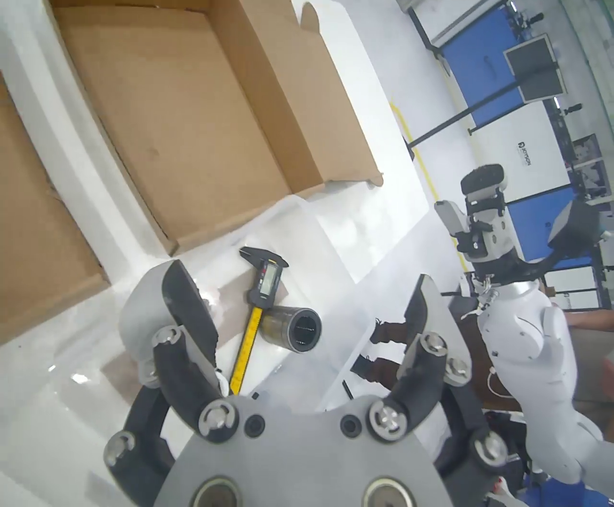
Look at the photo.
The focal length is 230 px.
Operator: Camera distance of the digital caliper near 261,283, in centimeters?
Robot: 29.5 centimeters
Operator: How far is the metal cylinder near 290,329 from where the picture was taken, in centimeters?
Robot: 25.0 centimeters
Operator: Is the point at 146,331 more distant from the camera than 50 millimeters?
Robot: yep
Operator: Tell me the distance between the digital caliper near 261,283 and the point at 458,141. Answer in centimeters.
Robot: 413.4 centimeters
